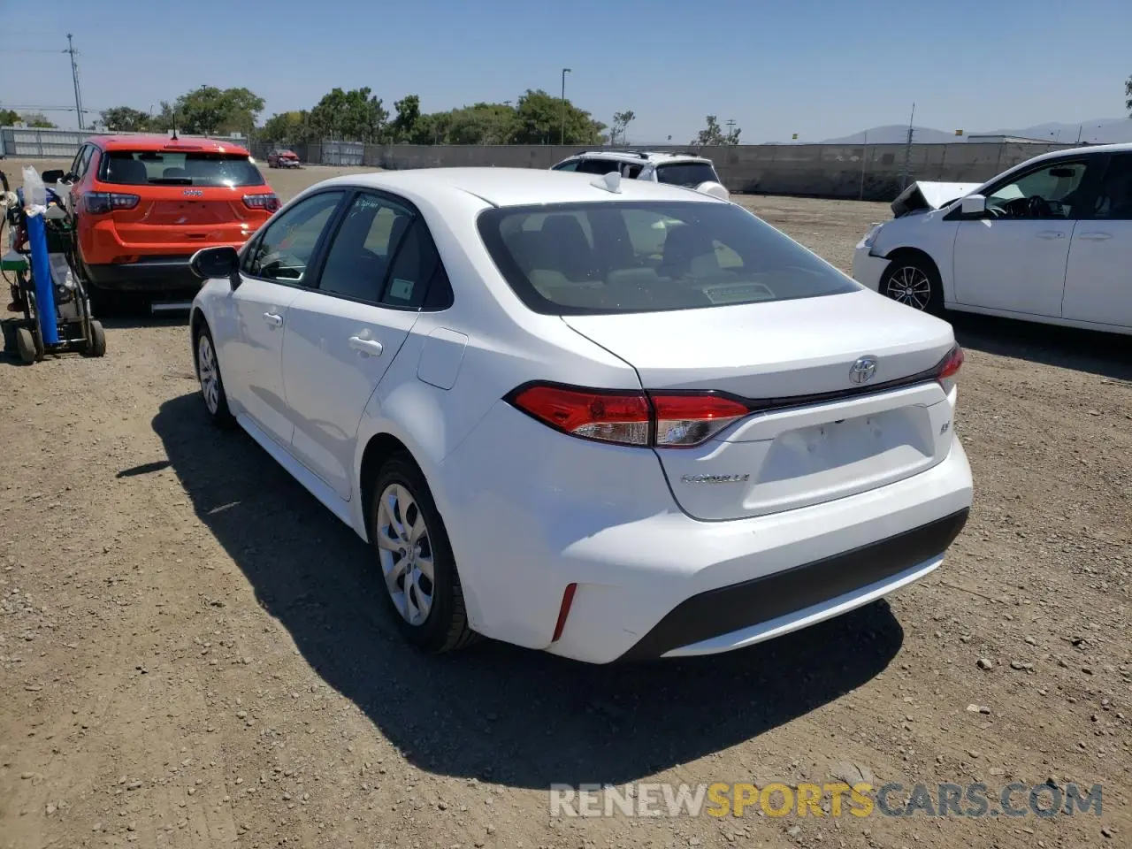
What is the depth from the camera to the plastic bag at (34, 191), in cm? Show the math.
Edges: (33, 166), (37, 211)
Actual span across the view ≈ 35.0 cm
Span in the image = sqrt((37 - 33)^2 + (211 - 166)^2) = 45 px
Focal length ≈ 900 px
Depth = focal length * actual span / span in the image = 900 * 35.0 / 45 = 700.0 cm
